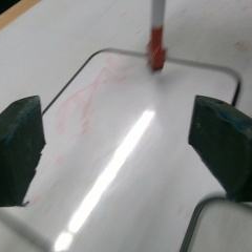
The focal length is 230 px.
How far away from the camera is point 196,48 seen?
0.26 m

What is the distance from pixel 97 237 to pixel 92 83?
0.15 meters

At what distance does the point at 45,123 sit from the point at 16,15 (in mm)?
325

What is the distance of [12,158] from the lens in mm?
73

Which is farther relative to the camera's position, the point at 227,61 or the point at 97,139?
the point at 227,61

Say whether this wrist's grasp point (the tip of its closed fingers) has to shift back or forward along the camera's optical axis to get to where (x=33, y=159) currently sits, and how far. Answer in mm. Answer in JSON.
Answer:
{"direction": "back", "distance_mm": 17}

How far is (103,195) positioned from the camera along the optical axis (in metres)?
0.16

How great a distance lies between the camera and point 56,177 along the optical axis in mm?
175

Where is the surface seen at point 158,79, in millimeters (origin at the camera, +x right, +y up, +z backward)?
(31, 46, -229)

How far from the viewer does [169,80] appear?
22.6 cm

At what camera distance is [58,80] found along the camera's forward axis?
25.5 cm

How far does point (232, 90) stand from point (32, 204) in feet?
0.63

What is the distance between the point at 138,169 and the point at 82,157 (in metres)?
0.05

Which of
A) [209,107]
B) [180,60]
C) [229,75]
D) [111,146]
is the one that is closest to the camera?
[209,107]

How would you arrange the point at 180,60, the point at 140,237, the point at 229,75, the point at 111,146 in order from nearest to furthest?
the point at 140,237 < the point at 111,146 < the point at 229,75 < the point at 180,60

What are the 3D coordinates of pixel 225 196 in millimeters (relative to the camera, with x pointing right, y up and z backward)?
(64, -46, -153)

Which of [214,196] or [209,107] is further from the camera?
[214,196]

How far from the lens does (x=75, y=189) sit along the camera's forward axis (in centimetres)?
16.7

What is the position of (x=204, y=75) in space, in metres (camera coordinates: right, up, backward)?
(0.074, 0.049, -0.225)

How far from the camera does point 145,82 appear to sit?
0.23 metres

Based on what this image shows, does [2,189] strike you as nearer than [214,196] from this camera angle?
Yes

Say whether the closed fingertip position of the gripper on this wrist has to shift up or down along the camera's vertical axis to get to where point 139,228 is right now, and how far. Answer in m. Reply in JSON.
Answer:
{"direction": "down", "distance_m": 0.070}

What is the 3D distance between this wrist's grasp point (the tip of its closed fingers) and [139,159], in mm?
78

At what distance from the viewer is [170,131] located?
19.0cm

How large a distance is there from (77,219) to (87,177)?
0.103ft

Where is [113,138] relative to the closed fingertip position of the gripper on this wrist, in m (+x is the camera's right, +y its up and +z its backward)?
(-0.005, -0.015, -0.085)

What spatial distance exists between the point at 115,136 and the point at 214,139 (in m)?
0.11
